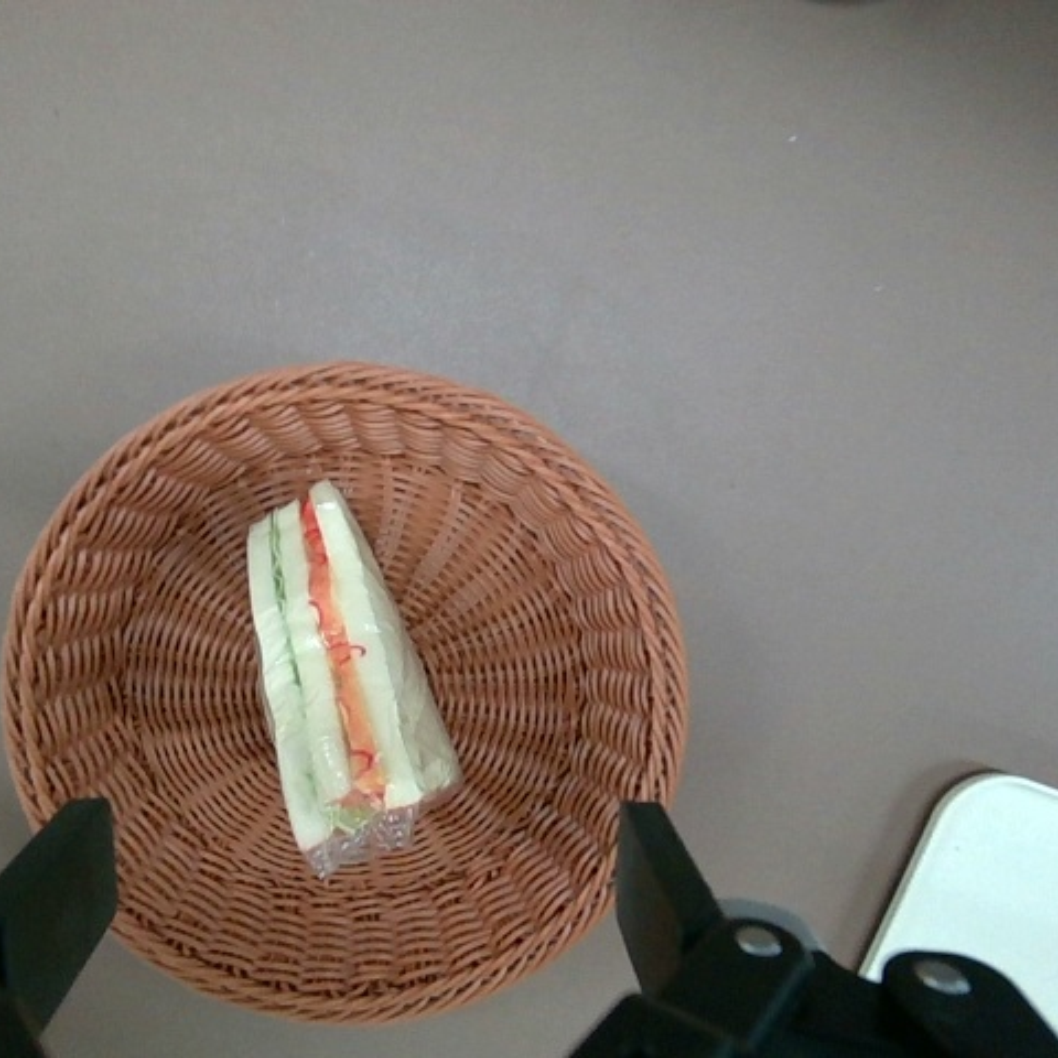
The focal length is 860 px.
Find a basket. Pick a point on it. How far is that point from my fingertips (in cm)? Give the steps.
Where the fingertips would meet: at (372, 814), depth ~ 16.3 cm
Basket: at (124, 574), depth ~ 38.4 cm
Ahead = object depth - fingertip depth = 38.4 - 16.3 = 22.1 cm
Right of the fingertips ~ -12.8 cm
Down from the fingertips ~ -3.7 cm
Total distance = sqrt(ahead**2 + right**2 + down**2) = sqrt(22.1**2 + (-12.8)**2 + (-3.7)**2) = 25.8 cm
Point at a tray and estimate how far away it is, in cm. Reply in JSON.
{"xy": [1026, 904], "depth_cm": 43.5}
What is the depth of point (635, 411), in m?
0.399
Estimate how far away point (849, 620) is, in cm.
41.5
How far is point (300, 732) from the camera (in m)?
0.307
